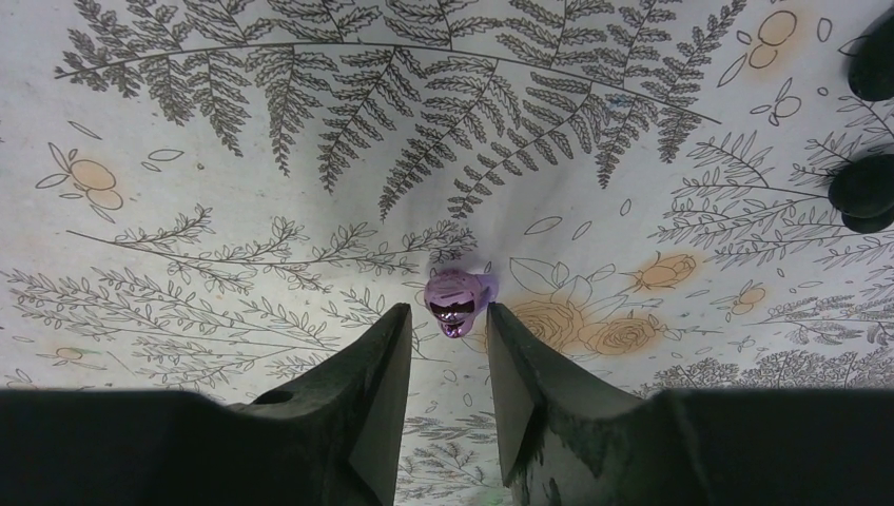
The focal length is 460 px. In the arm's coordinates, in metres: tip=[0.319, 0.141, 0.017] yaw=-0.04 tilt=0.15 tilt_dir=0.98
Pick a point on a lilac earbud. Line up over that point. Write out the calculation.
Lilac earbud: pixel (461, 292)
Spot straight below the gripper: (447, 301)
Error right in the picture ≈ 0.004 m
Error up in the picture ≈ 0.002 m
Picture right, in the arm's axes = (cos(yaw), sin(yaw)) = (cos(-0.04), sin(-0.04)) = (0.999, -0.040)
Picture up, in the arm's axes = (-sin(yaw), cos(yaw)) = (0.040, 0.999)
Move = error right · picture right + error up · picture up = 0.004 · (0.999, -0.040) + 0.002 · (0.040, 0.999) = (0.004, 0.002) m
Target = tip + move = (0.319, 0.141) + (0.004, 0.002) = (0.323, 0.143) m
Distance to move = √(0.004² + 0.002²) = 0.004 m
Lined up already (within 0.02 m)? 0.004 < 0.02, so yes
